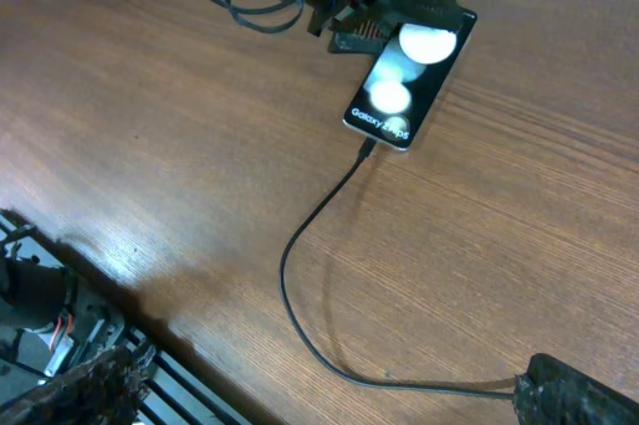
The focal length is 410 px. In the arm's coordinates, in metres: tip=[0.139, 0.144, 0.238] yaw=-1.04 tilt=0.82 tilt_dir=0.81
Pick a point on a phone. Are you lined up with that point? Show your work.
Phone: pixel (399, 91)
Where the gripper would land, going straight down: (424, 368)
Error right in the picture ≈ -0.006 m
Error up in the picture ≈ 0.263 m
Picture right, in the arm's axes = (cos(yaw), sin(yaw)) = (cos(-1.04), sin(-1.04)) = (0.506, -0.862)
Picture up, in the arm's axes = (-sin(yaw), cos(yaw)) = (0.862, 0.506)
Move = error right * picture right + error up * picture up = -0.006 * (0.506, -0.862) + 0.263 * (0.862, 0.506) = (0.224, 0.138) m
New position = tip + move = (0.139, 0.144) + (0.224, 0.138) = (0.363, 0.282) m
Length of the move = sqrt(0.224^2 + 0.138^2) = 0.263 m
Lined up (within 0.02 m)? 0.263 >= 0.02, so no
